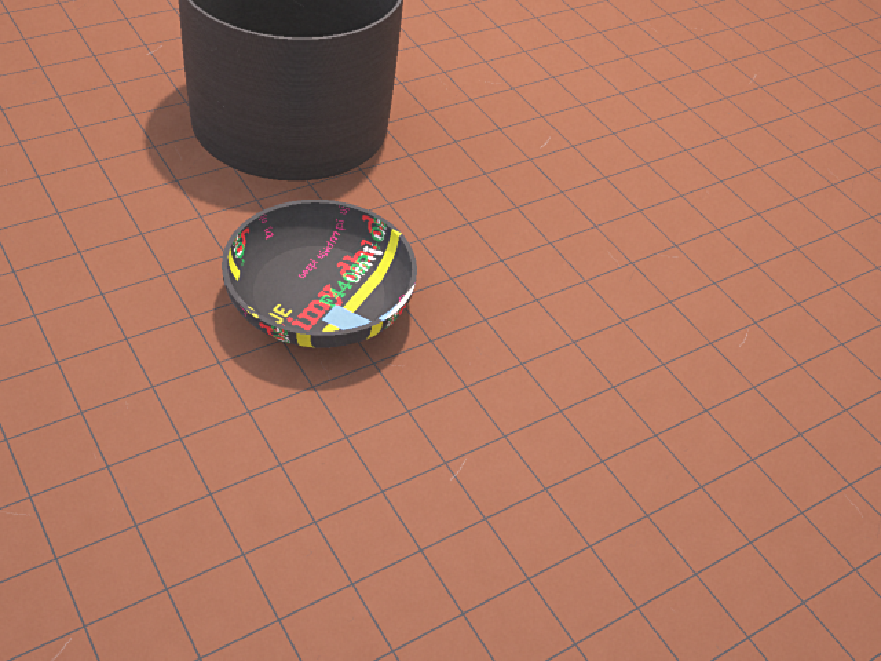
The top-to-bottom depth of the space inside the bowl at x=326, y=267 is 22 mm.
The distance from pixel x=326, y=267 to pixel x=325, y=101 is 100 mm.
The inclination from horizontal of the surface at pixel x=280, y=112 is 89°.
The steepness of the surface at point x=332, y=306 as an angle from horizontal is 0°.
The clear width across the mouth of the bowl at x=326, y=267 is 99 mm.
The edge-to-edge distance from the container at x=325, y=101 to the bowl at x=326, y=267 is 50 mm.
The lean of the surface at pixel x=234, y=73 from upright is 0°.
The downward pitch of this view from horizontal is 47°.
